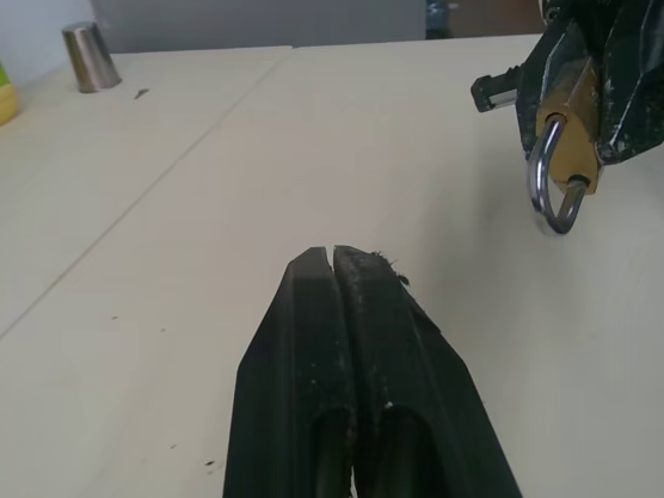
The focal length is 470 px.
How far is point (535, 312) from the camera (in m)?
0.221
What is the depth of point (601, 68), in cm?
12.6
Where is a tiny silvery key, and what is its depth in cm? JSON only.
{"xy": [96, 73], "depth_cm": 56.2}
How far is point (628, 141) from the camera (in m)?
0.114
